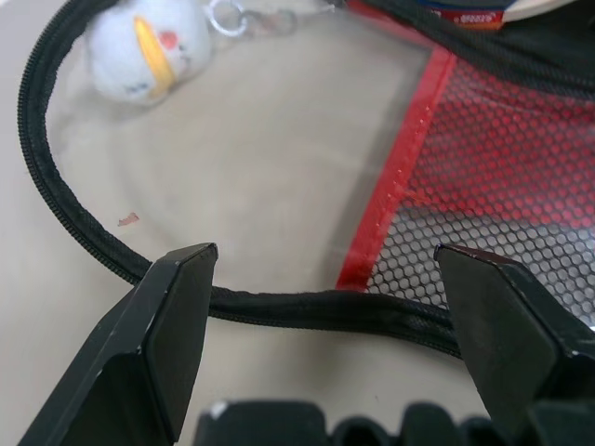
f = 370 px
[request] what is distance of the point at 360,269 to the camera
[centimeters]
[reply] About 13.5 cm.
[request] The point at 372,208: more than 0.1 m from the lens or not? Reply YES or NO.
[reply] YES.
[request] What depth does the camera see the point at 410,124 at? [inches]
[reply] About 6.4 in.
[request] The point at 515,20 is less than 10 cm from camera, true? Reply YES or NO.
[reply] NO.
